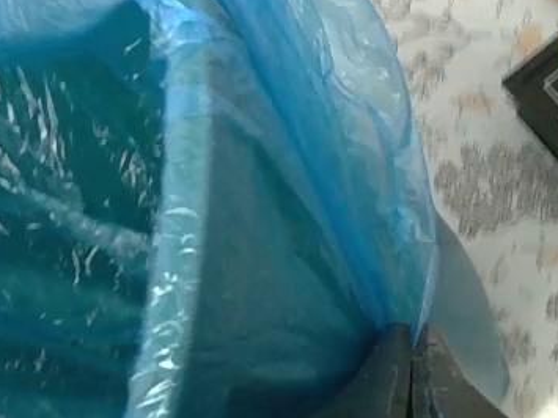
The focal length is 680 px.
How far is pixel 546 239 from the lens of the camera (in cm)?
32.2

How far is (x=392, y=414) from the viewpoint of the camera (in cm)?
9.0

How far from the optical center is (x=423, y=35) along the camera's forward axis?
39.4 centimetres

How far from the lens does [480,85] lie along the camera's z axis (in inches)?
14.39

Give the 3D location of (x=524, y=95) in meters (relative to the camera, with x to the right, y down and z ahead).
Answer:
(0.116, -0.055, 0.312)

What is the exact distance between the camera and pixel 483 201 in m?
0.345

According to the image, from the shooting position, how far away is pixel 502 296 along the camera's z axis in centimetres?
32.6

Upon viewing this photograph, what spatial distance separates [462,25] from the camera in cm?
38.2

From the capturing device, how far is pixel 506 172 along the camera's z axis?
343mm

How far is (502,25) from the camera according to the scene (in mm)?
369
